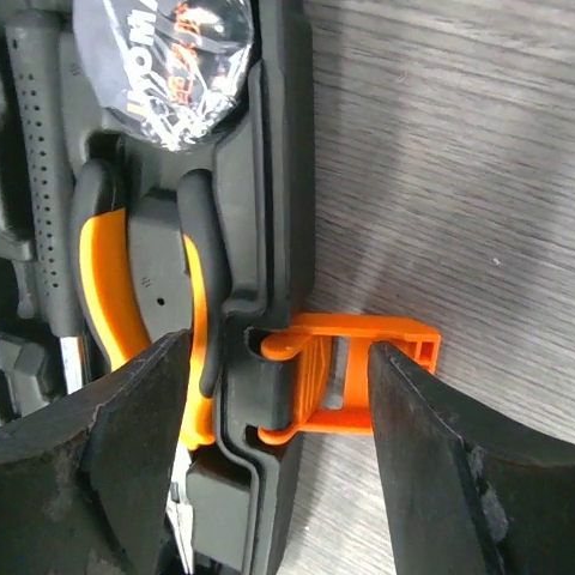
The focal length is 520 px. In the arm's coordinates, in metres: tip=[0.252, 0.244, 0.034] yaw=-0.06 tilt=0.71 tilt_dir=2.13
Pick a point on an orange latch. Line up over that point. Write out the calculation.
Orange latch: pixel (351, 373)
Where the gripper would land: (276, 347)
Error right in the image ≈ 0.017 m
Error up in the image ≈ -0.012 m
Image right, in the arm's axes = (cos(yaw), sin(yaw)) = (cos(-0.06), sin(-0.06)) = (0.998, -0.060)
Image up, in the arm's axes = (-sin(yaw), cos(yaw)) = (0.060, 0.998)
Move = error right × image right + error up × image up = 0.017 × (0.998, -0.060) + (-0.012) × (0.060, 0.998) = (0.016, -0.013) m
Goal = tip + move = (0.252, 0.244) + (0.016, -0.013) = (0.268, 0.231) m
Length of the move = √(0.016² + (-0.013)²) = 0.021 m
Lined up before moving (within 0.02 m)? 0.021 ≥ 0.02, so no
